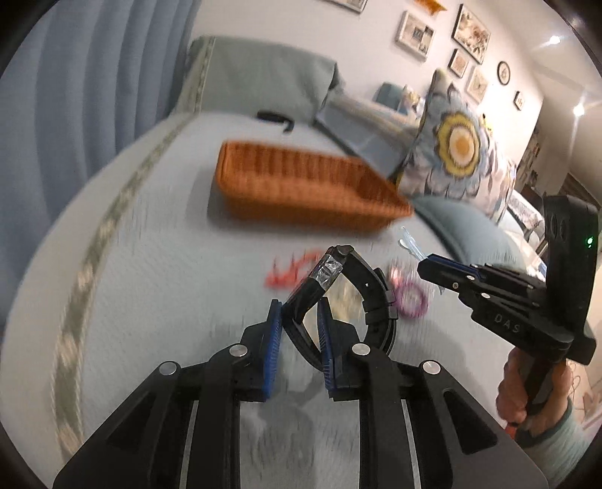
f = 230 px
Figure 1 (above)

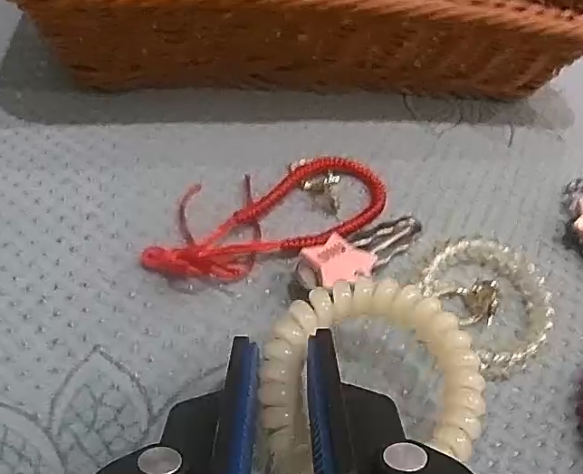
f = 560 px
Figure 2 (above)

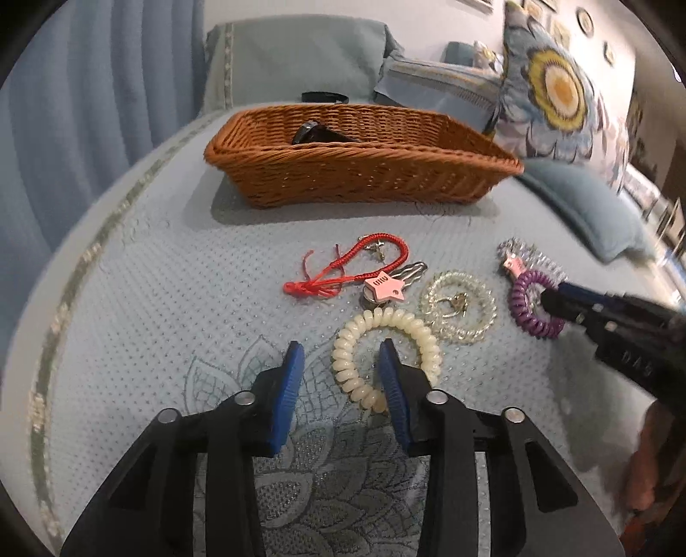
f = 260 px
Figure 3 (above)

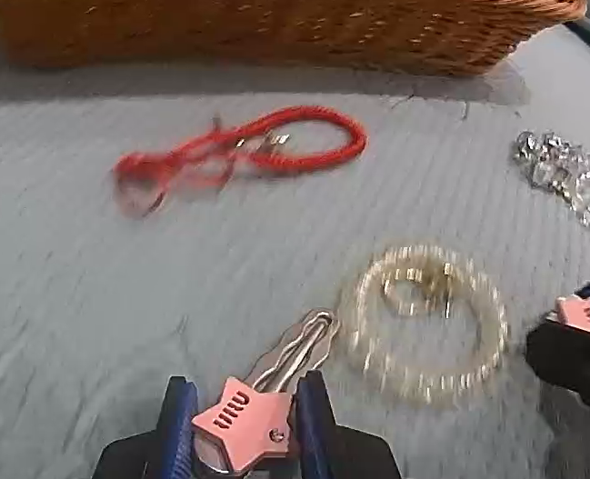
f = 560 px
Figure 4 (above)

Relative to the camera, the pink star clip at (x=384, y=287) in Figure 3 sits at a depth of 144 millimetres.
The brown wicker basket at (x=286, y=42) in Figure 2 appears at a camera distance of 212 millimetres.
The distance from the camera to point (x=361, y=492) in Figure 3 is 84 millimetres.
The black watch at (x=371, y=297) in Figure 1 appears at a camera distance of 127 millimetres.
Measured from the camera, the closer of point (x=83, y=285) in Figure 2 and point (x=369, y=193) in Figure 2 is point (x=83, y=285) in Figure 2.
